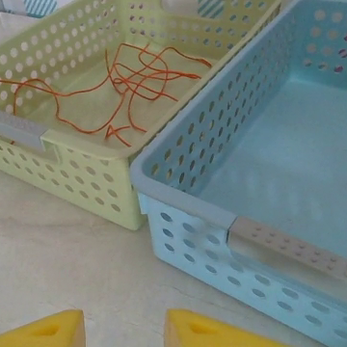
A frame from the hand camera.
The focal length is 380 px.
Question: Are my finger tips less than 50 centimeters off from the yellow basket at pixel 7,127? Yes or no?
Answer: yes

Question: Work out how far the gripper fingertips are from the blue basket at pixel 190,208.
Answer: 9.9 centimeters

